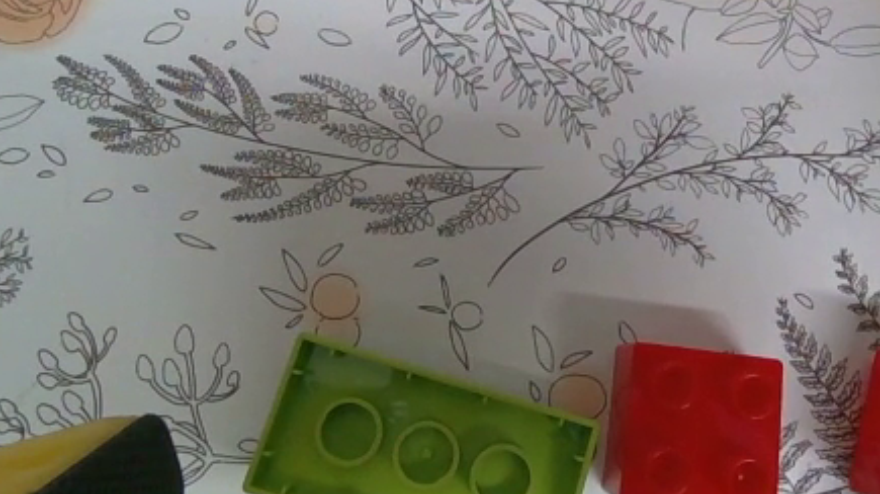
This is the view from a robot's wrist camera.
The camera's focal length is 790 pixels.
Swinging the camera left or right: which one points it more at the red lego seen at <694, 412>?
right

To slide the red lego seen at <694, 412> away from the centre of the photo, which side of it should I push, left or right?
left

